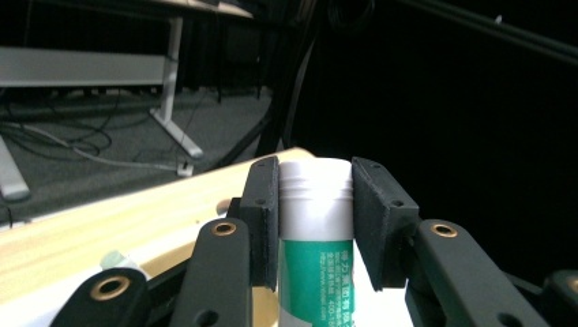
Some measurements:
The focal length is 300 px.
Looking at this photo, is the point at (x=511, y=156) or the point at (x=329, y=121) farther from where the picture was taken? the point at (x=329, y=121)
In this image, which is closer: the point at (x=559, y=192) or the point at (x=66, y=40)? the point at (x=559, y=192)
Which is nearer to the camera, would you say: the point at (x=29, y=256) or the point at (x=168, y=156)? the point at (x=29, y=256)
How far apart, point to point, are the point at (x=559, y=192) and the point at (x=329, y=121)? about 0.87 m
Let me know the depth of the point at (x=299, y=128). about 1.53 m
